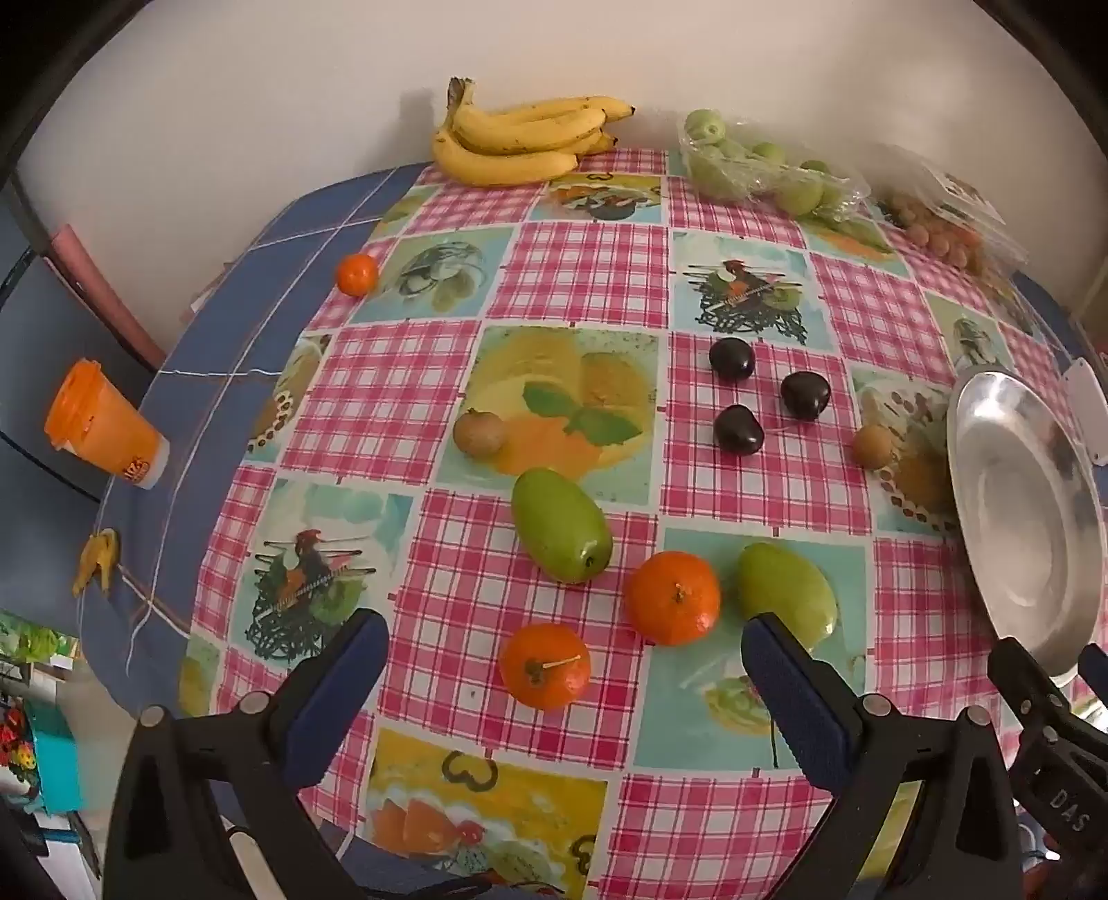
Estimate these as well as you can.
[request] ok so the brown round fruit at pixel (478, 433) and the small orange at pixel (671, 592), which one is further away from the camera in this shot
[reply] The brown round fruit
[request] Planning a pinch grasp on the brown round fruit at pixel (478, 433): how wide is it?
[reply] 2.5 cm
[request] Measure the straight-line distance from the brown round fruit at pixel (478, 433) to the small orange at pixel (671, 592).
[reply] 12.0 cm
